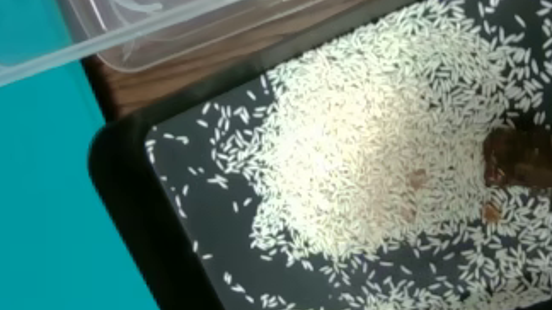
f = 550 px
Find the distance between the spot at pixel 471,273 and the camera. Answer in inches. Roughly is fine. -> Roughly 11 inches from the viewpoint.
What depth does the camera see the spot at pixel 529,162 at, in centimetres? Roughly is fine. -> Close to 24 centimetres.
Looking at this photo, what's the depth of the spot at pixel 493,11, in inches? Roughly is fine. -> 10 inches or so.
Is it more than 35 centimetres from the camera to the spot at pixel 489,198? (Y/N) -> N
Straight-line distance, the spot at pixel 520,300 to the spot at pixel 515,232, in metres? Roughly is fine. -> Roughly 0.04 metres in a straight line.
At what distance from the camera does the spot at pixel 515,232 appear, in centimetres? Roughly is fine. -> Around 27 centimetres.
